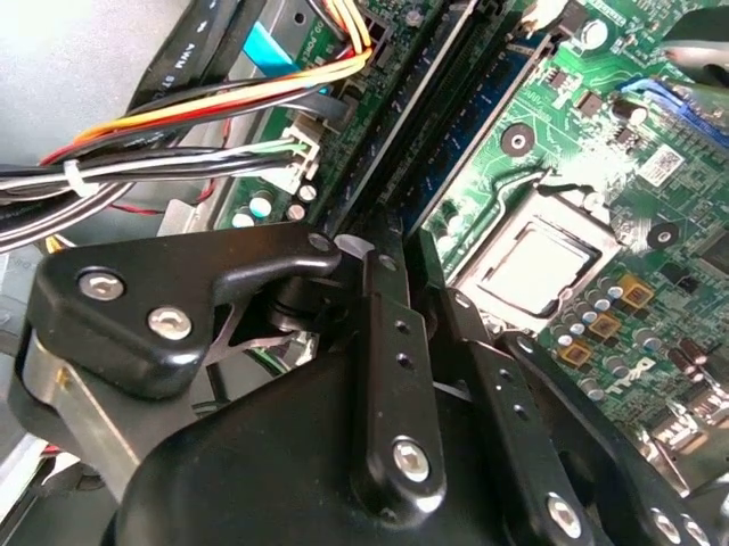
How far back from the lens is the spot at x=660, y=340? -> Looks like 19.9 centimeters.
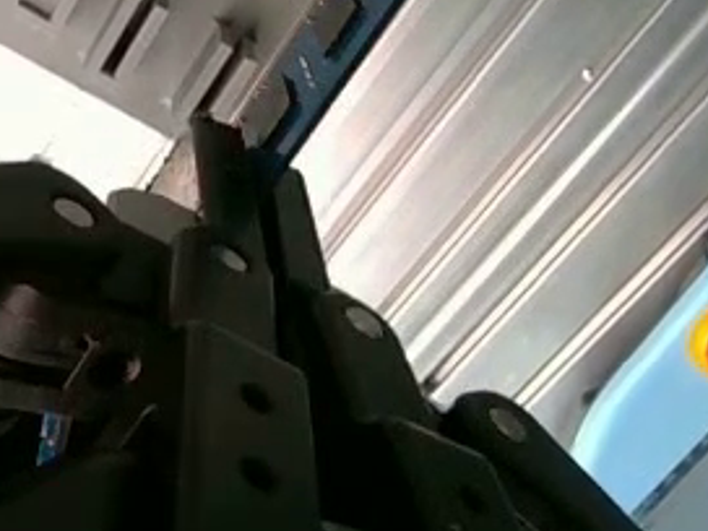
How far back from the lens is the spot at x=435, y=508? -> Looks like 9.6 centimeters.
